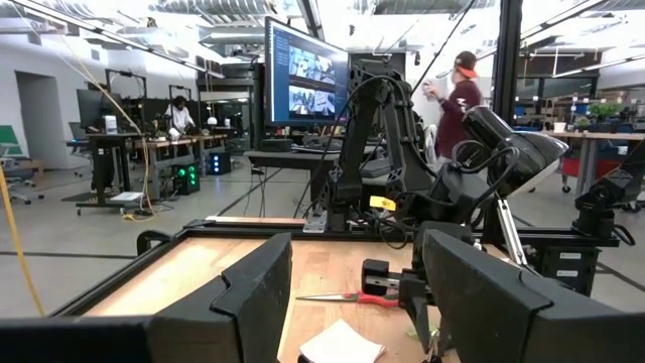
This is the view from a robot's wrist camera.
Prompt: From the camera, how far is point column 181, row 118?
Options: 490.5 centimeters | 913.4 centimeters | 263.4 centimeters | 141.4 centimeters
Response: 490.5 centimeters

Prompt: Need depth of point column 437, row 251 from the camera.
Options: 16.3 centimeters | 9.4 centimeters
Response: 9.4 centimeters

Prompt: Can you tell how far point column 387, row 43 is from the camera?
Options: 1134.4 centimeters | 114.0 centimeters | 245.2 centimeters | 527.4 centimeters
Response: 527.4 centimeters

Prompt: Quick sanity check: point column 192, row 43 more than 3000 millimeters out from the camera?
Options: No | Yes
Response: Yes

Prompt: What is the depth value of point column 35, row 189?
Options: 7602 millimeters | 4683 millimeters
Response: 4683 millimeters

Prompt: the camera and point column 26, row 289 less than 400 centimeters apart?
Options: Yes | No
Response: Yes

